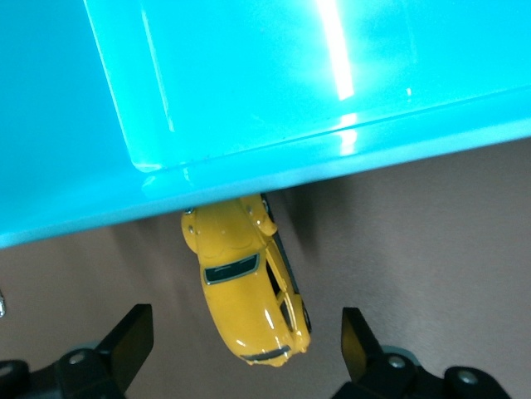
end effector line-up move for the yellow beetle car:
0.2 in to the right; 0.5 in up.
